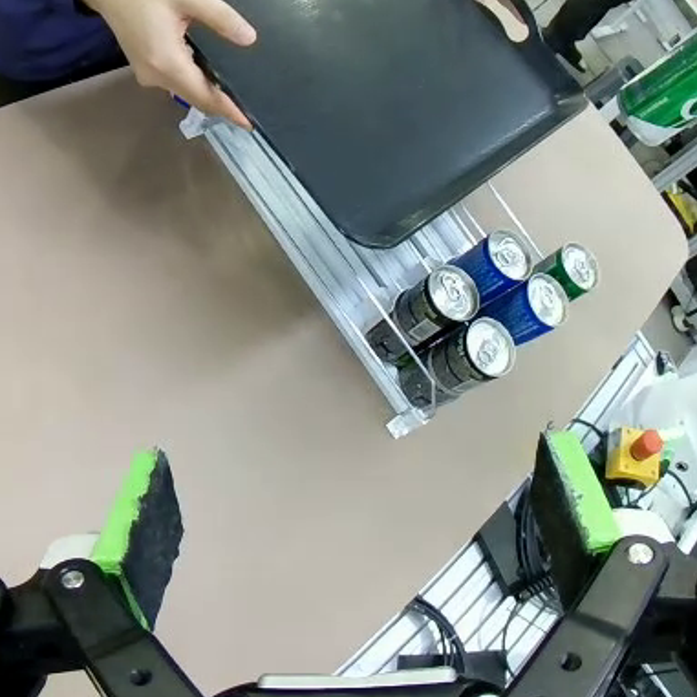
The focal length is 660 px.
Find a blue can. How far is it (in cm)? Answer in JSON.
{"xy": [531, 310], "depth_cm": 55.9}
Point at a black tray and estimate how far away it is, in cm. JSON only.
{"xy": [388, 88], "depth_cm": 55.8}
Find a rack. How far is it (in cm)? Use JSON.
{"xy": [355, 282], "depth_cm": 65.8}
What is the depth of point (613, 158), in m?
0.994
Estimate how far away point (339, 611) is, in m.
0.516
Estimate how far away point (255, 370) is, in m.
0.583
